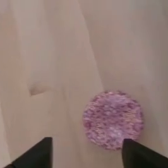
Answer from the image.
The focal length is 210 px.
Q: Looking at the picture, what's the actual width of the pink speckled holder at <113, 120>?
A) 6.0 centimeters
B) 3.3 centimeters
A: A) 6.0 centimeters
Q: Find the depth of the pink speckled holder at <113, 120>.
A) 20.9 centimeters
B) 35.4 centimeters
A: A) 20.9 centimeters
